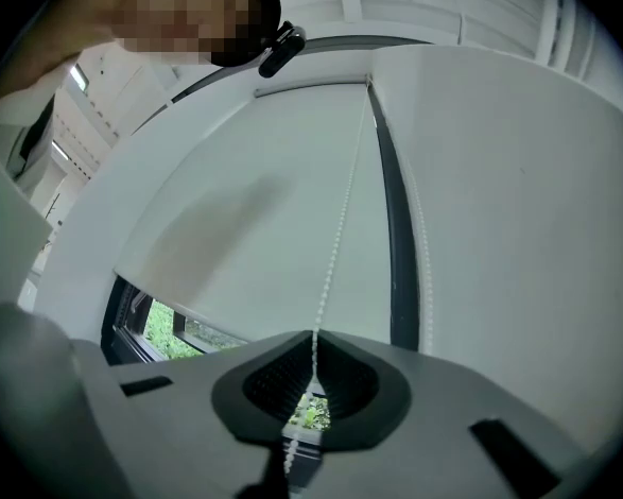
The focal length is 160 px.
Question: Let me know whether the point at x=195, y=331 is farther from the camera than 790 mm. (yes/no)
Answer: No.

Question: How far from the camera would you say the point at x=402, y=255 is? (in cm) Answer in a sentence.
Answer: The distance between the lens and the point at x=402, y=255 is 20.6 cm.

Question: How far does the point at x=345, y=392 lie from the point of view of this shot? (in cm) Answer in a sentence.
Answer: The depth of the point at x=345, y=392 is 7.1 cm.

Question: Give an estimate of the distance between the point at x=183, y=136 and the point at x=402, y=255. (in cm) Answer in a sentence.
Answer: The Euclidean distance from the point at x=183, y=136 to the point at x=402, y=255 measures 85.4 cm.

